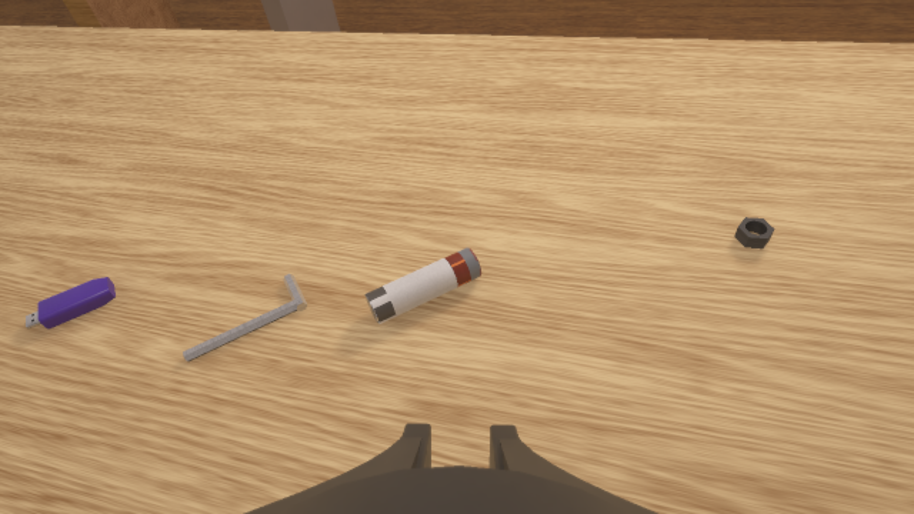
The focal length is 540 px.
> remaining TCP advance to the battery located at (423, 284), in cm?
~8.0 centimeters
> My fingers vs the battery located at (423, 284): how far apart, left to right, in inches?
0.6 inches left
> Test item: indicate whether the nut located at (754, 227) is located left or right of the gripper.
right
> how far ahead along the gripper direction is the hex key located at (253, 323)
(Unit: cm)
~8.4 centimeters
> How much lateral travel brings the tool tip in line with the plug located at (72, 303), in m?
0.179 meters left
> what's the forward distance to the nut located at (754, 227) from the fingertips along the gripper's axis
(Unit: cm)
~9.9 centimeters
